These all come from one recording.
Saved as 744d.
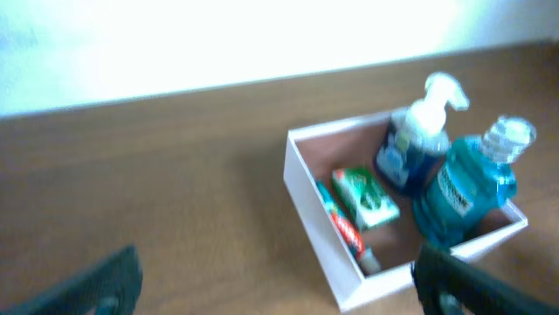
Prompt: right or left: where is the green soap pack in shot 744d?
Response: right

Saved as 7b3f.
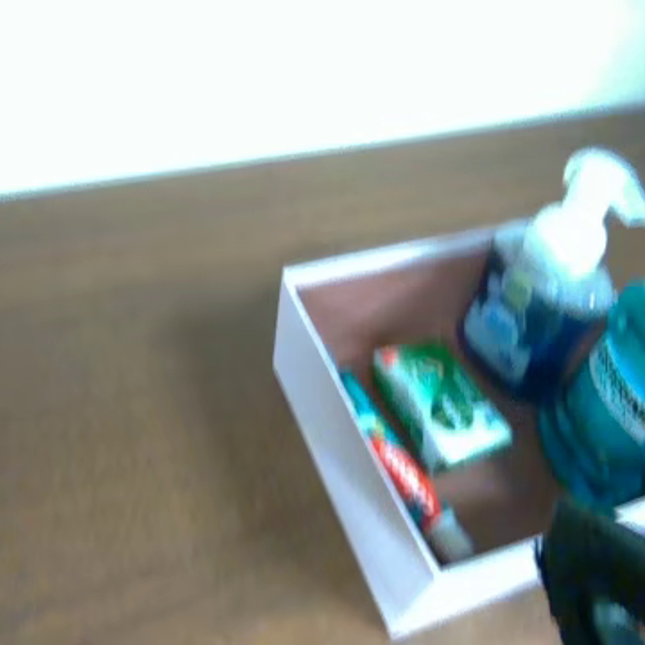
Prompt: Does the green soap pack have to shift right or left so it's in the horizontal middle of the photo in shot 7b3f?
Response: left

